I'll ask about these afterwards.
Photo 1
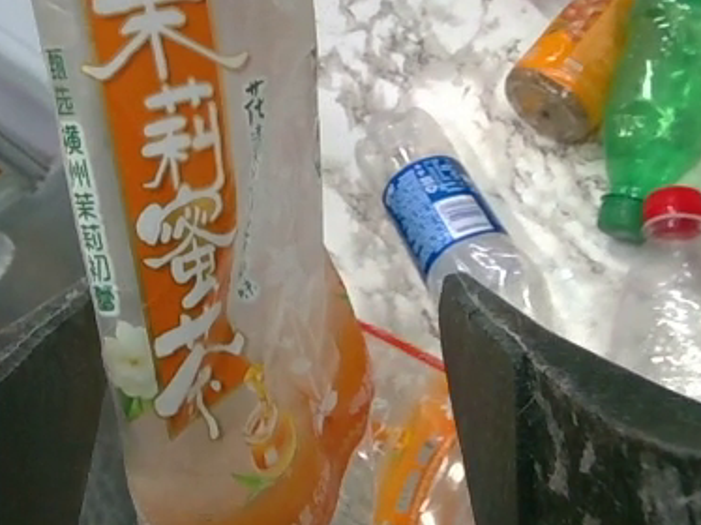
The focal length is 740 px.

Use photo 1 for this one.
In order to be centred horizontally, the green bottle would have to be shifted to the left.
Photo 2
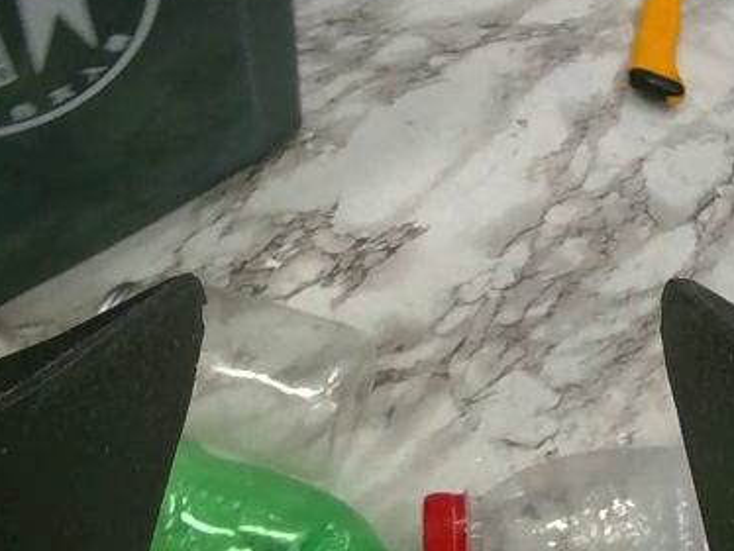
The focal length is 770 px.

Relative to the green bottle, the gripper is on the right.
